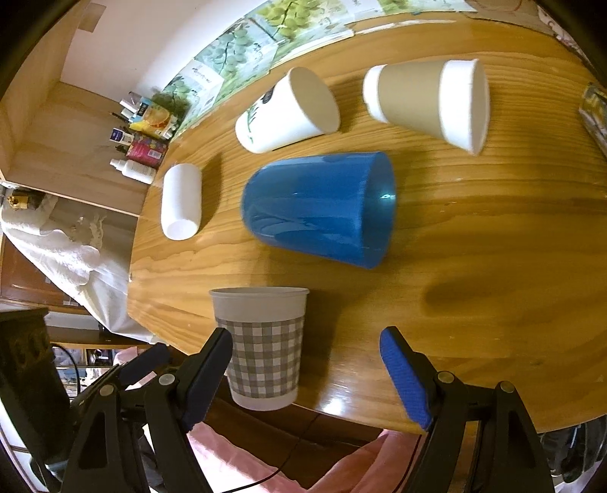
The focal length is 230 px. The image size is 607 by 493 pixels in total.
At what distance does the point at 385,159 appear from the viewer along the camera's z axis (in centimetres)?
12.7

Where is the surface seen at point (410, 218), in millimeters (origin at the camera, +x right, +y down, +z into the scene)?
(72, -34, 150)

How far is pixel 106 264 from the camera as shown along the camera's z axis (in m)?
0.47

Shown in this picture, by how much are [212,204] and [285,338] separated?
21.8 cm

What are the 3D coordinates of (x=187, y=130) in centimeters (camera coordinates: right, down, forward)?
(-27.0, -30.9, 41.1)

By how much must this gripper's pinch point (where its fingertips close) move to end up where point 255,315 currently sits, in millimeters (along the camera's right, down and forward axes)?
(-32, -8, 4)

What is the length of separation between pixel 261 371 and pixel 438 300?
123 millimetres

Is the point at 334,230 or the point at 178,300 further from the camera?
the point at 178,300

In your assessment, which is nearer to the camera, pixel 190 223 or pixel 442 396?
pixel 442 396

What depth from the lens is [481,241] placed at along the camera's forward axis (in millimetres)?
122

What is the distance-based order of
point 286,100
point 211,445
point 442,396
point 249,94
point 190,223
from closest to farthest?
1. point 442,396
2. point 286,100
3. point 190,223
4. point 249,94
5. point 211,445

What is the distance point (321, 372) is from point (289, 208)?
0.406 feet

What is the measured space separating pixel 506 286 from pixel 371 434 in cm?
90.0

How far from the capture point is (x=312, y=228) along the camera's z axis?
0.425 feet

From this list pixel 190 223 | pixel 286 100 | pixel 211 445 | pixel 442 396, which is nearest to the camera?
pixel 442 396

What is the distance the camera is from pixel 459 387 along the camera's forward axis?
64 mm

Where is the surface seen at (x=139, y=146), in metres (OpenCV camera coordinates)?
(-0.407, -0.294, 0.403)

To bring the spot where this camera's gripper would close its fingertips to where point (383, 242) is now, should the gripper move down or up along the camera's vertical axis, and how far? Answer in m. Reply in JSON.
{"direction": "up", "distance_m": 0.053}

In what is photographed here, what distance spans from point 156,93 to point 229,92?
0.848ft

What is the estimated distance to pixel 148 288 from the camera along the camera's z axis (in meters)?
0.38

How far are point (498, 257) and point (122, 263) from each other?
2.511 ft

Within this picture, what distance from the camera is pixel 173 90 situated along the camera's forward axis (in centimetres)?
38.0

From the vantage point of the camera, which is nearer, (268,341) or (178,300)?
(268,341)

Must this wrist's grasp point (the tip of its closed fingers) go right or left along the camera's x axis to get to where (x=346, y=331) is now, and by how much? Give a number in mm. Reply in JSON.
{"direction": "right", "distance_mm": 27}

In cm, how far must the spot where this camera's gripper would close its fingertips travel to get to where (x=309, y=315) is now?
5.4

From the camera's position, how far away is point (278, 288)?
6.97 inches

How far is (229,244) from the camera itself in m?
0.25
